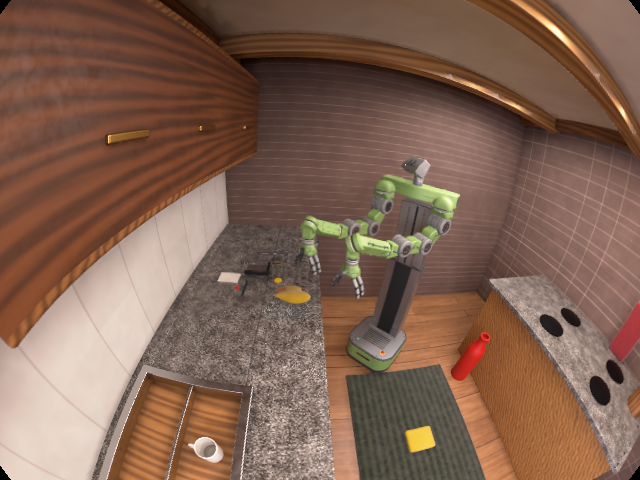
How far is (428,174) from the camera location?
216.2 centimetres

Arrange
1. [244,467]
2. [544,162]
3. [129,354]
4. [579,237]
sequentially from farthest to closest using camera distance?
[544,162] → [579,237] → [129,354] → [244,467]

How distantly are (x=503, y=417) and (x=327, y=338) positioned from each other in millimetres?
1866

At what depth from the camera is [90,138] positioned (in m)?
0.273

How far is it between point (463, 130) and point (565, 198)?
4.396ft

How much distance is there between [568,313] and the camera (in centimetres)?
114.0

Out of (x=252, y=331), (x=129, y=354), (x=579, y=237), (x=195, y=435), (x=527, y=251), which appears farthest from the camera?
(x=527, y=251)

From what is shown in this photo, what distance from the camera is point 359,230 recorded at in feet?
4.512

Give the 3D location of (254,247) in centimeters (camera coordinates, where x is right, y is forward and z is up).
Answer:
(-53.0, 186.0, -6.1)

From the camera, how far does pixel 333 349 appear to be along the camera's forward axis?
208.1cm

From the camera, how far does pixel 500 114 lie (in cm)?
183.6

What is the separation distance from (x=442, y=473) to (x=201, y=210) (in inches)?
104.44

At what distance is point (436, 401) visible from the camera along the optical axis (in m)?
1.502

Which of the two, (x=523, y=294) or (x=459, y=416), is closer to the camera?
(x=459, y=416)

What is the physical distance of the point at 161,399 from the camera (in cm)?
69.6

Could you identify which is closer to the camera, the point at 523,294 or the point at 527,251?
the point at 523,294

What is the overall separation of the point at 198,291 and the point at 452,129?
2620mm

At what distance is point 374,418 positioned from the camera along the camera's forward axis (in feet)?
4.645

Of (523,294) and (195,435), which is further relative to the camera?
(523,294)

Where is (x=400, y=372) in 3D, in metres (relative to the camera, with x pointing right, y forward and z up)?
(0.726, 1.813, -1.195)

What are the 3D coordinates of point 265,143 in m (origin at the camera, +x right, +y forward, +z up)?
(-0.493, 1.976, 0.873)

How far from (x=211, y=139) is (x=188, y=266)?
0.894m

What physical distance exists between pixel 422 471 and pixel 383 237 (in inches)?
87.64
